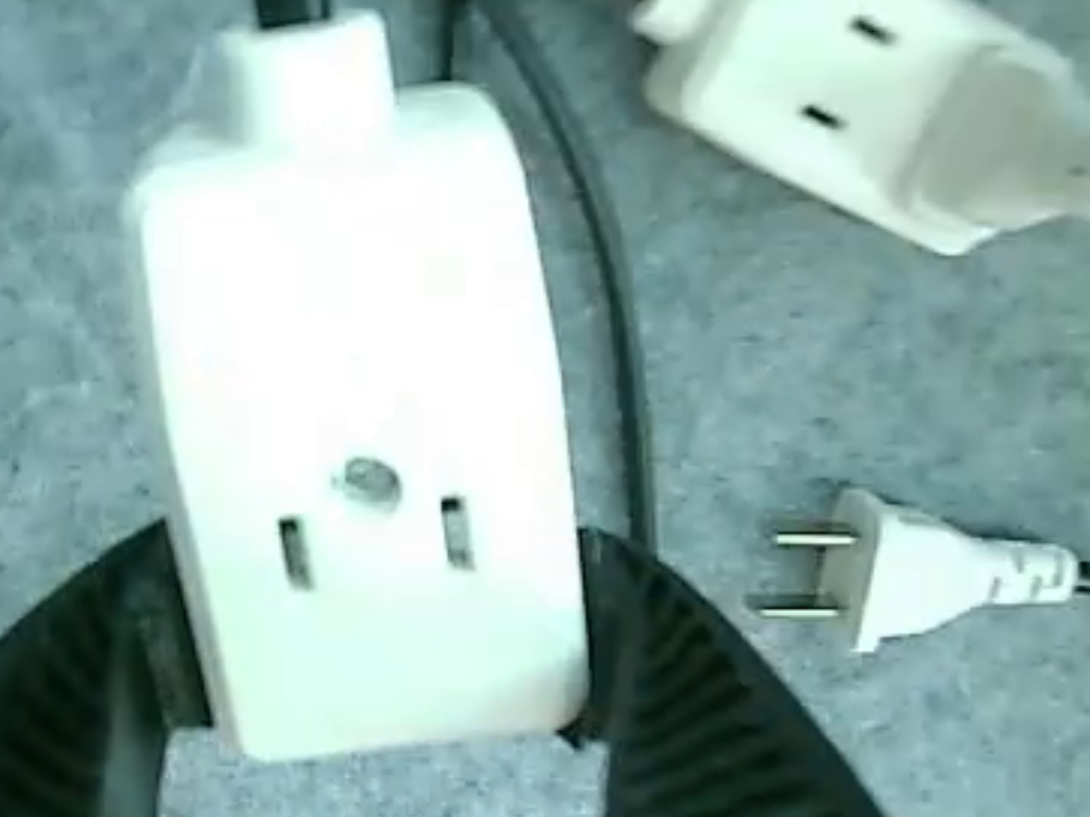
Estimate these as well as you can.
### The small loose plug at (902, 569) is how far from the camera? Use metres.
0.209 metres

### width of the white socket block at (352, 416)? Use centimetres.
3.1 centimetres

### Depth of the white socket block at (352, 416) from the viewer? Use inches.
4.0 inches

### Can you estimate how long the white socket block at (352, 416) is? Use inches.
2.3 inches

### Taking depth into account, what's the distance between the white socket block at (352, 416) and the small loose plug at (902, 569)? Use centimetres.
13.8 centimetres

